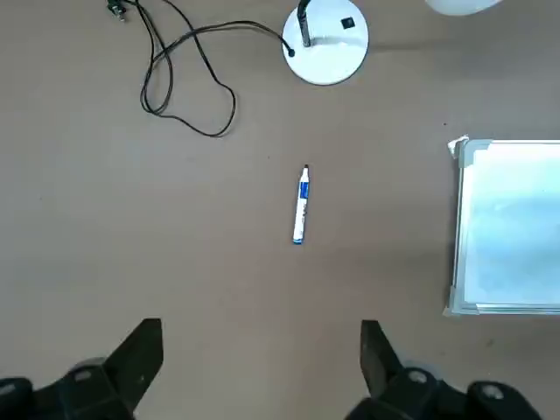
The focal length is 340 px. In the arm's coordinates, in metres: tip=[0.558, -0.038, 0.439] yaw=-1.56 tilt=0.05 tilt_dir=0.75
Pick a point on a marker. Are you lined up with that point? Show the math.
Marker: pixel (304, 181)
Going straight down, the gripper lands at: (289, 220)
Offset right in the picture ≈ 0.026 m
Offset up in the picture ≈ 0.069 m
Picture right, in the arm's axes = (cos(yaw), sin(yaw)) = (cos(-1.56), sin(-1.56)) = (0.011, -1.000)
Picture up, in the arm's axes = (-sin(yaw), cos(yaw)) = (1.000, 0.011)
Move = offset right × picture right + offset up × picture up = 0.026 × (0.011, -1.000) + 0.069 × (1.000, 0.011) = (0.069, -0.025) m
New position = tip + move = (0.558, -0.038) + (0.069, -0.025) = (0.627, -0.063) m
Distance to move = √(0.069² + (-0.025)²) = 0.073 m
Lined up (within 0.02 m)? 0.073 ≥ 0.02, so no
